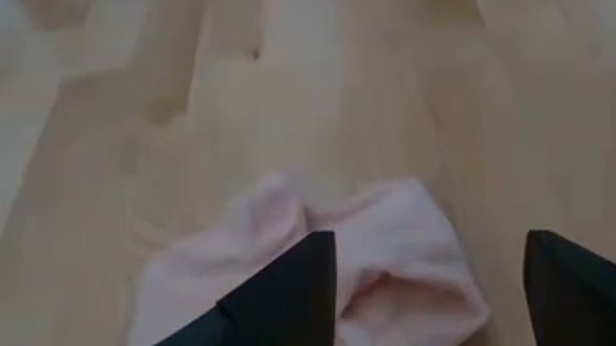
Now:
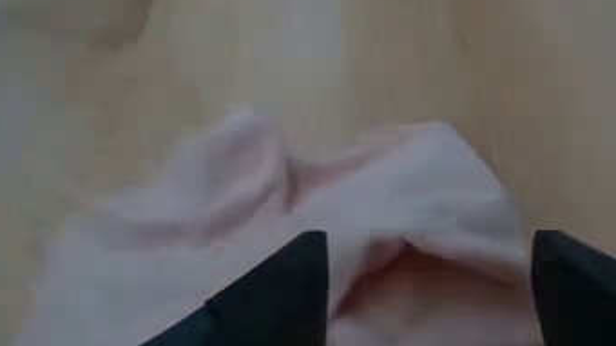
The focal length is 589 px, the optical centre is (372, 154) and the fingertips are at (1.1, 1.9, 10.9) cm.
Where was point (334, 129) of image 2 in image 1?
[338, 184]
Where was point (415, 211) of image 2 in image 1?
[392, 248]
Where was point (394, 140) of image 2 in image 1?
[380, 194]
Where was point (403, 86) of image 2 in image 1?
[388, 149]
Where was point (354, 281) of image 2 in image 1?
[351, 297]
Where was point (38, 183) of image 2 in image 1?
[122, 229]
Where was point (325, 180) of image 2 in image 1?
[333, 224]
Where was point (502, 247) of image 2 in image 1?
[451, 271]
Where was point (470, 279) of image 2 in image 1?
[427, 293]
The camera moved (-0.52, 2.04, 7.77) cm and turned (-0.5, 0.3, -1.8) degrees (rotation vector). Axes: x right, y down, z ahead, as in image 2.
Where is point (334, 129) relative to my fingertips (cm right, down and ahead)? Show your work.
In image 1: (338, 184)
Lens distortion: small
Without the rotation = (338, 184) rotated by (0.5, -0.3, 1.8) degrees = (334, 178)
Parallax in y = 178 - 129 = 49 px
Pixels from centre = 178 - 154 = 24 px
Depth = (focal length · move down - pixels from centre · move ahead) / parallax = (589 · 2.04 - 24 · 7.77) / 49 = (1201.56 - 186.48) / 49 = 1015.08 / 49 = 20.7 cm
Right of the camera = (x - centre x) · depth / focal length = (334 - 372) · 20.7 / 589 = -1.3 cm
Down from the camera = (y - centre y) · depth / focal length = (129 - 154) · 20.7 / 589 = -0.9 cm
Offset = (right, down, depth) - fingertips = (-1.3, -0.9, 20.7) - (1.1, 1.9, 10.9) = (-2.4, -2.8, 9.8) cm
Would the fingertips close on that exact spot? no
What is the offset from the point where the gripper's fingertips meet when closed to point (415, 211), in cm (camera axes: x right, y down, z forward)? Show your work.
In image 1: (392, 248)
Lens distortion: small
Without the rotation = (392, 248) rotated by (0.5, -0.3, 1.8) degrees = (386, 243)
Parallax in y = 243 - 211 = 32 px
Pixels from centre = 243 - 154 = 89 px
Depth = (focal length · move down - pixels from centre · move ahead) / parallax = (589 · 2.04 - 89 · 7.77) / 32 = (1201.56 - 691.53) / 32 = 510.03 / 32 = 15.9 cm
Right of the camera = (x - centre x) · depth / focal length = (415 - 372) · 15.9 / 589 = 1.2 cm
Down from the camera = (y - centre y) · depth / focal length = (211 - 154) · 15.9 / 589 = 1.5 cm
Offset = (right, down, depth) - fingertips = (1.2, 1.5, 15.9) - (1.1, 1.9, 10.9) = (0.1, -0.4, 5.0) cm
Would the fingertips close on that exact spot? no
